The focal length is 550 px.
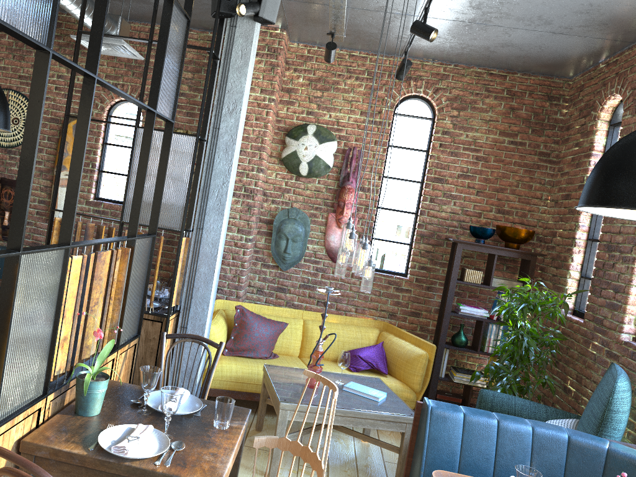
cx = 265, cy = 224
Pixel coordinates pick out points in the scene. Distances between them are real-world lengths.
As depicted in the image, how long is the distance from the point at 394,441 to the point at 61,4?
4.26 metres

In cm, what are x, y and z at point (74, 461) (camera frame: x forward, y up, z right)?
(196, -85, -68)

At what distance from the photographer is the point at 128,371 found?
3141 millimetres

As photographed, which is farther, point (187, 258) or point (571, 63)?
point (571, 63)

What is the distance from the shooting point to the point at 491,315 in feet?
16.5

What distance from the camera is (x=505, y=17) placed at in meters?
3.96

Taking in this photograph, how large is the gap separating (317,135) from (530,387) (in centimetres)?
280

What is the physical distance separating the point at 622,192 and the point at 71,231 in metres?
1.85

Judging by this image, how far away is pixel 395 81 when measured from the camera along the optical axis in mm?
5298

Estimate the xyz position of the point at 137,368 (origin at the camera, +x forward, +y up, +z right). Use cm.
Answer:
(380, -100, -89)

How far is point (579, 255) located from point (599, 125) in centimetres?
107

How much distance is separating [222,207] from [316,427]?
1669 mm

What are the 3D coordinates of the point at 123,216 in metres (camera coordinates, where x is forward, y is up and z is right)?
(3.81, 0.06, -0.99)

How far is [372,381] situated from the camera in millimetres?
4161

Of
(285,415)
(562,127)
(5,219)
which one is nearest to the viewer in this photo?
(285,415)

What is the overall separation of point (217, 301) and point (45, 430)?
2981 mm

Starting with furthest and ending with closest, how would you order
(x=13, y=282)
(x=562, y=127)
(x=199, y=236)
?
(x=562, y=127)
(x=199, y=236)
(x=13, y=282)

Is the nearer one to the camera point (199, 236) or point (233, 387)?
point (199, 236)

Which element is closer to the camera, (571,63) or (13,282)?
(13,282)

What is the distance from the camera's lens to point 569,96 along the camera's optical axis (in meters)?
5.09

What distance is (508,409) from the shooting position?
3.71 meters

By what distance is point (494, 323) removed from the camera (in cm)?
447

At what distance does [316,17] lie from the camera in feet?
15.1
